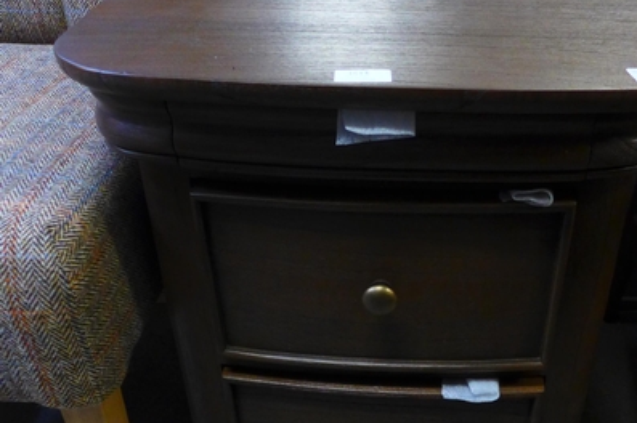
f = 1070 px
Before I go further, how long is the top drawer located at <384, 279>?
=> roughly 339 millimeters
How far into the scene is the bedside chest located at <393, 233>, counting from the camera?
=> roughly 1015 millimeters
